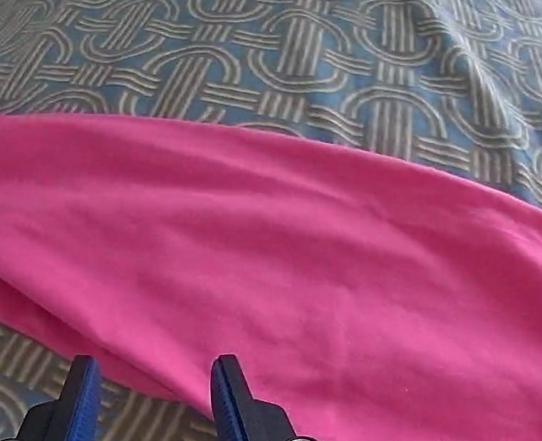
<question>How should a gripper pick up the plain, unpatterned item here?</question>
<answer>Pinch it at an edge or fold and lift slowly so that the material underneath isn't caught too.</answer>
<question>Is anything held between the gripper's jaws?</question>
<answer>No, the jaws are open and don't appear to be gripping anything.</answer>
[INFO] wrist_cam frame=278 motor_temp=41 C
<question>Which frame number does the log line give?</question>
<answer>The log line gives frame 278.</answer>
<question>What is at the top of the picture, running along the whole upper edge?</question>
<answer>It is a blue-grey fabric with a light pattern of striped bands and curves.</answer>
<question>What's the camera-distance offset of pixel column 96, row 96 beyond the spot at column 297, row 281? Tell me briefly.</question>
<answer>Close to 6.7 cm.</answer>
